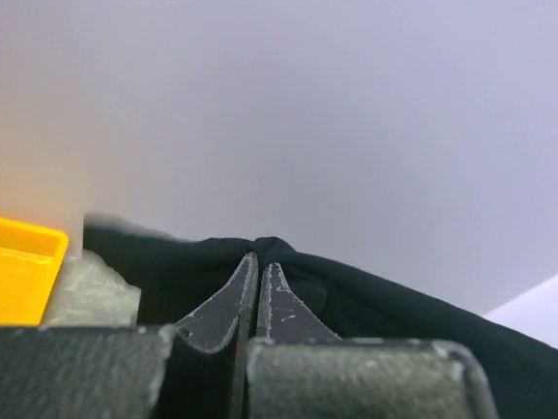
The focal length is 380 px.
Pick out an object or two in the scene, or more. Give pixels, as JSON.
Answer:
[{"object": "black cloth", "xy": [377, 295]}]

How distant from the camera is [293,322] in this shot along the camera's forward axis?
83 millimetres

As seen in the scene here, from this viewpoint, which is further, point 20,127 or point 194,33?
point 20,127

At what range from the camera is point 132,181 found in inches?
22.10

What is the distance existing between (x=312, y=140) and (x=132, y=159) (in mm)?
254

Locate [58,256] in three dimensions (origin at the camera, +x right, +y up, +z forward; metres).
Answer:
(-0.348, -0.075, 0.590)

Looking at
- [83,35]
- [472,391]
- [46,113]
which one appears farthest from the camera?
[46,113]

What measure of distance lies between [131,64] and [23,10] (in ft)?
0.361

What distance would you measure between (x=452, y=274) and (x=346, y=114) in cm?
48.4

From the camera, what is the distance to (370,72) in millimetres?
464

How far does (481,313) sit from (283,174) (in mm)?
693

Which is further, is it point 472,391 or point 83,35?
point 83,35

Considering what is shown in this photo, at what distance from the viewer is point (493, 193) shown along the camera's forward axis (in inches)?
24.73

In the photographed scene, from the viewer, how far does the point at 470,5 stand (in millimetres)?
416

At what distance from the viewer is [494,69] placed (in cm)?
47.1

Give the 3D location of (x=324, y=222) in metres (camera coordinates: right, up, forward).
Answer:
(0.078, -0.022, 0.652)

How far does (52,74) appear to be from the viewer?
440 millimetres

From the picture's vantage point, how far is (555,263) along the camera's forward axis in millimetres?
796
